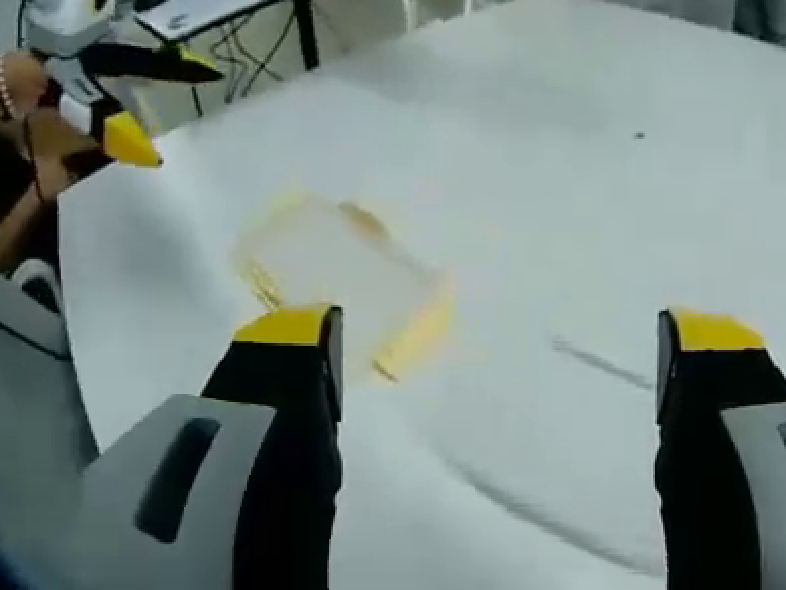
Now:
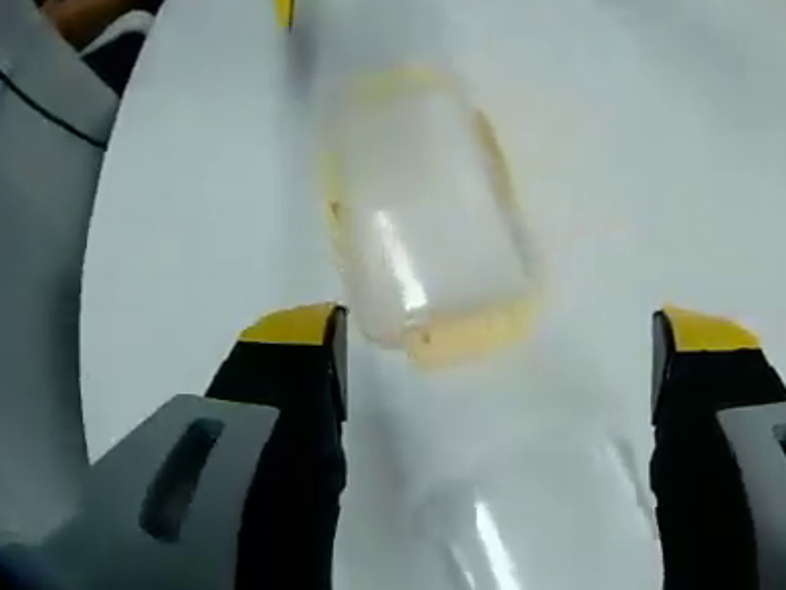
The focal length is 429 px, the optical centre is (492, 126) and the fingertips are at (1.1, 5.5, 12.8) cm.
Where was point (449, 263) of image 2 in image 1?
[379, 309]
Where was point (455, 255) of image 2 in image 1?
[381, 302]
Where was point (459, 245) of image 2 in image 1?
[380, 294]
